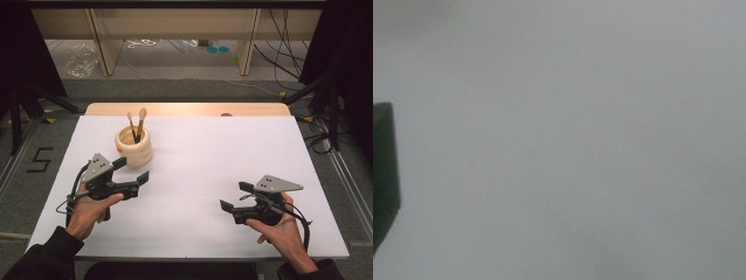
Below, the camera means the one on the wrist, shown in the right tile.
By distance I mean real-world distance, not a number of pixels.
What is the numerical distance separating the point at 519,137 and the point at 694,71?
0.098 meters

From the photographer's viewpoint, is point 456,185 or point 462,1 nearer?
point 456,185

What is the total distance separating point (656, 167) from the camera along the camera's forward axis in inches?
8.86

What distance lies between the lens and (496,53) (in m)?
0.291

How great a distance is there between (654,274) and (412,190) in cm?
11.5

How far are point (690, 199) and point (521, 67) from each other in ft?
0.399

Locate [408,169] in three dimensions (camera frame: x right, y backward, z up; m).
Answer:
(-0.074, -0.241, -0.014)

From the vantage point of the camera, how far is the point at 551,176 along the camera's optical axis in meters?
0.229

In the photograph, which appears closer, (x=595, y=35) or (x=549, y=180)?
(x=549, y=180)

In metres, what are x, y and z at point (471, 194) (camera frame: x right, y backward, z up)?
(-0.040, -0.227, -0.025)

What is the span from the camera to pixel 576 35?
0.961ft

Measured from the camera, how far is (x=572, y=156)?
0.772 ft

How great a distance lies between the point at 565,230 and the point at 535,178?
0.100ft

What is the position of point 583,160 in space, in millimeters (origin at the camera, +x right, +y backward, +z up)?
(11, -232, -9)

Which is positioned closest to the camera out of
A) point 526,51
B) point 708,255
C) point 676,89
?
point 708,255

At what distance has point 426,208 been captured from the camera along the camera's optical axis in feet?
0.738

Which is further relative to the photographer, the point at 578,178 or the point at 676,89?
the point at 676,89

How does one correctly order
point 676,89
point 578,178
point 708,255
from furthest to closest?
point 676,89 > point 578,178 > point 708,255

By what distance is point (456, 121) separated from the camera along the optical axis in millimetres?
258

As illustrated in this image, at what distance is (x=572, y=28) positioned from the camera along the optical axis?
29.8 centimetres

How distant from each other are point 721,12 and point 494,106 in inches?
5.71

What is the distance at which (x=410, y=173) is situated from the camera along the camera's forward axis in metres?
0.239

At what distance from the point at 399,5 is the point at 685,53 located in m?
0.200
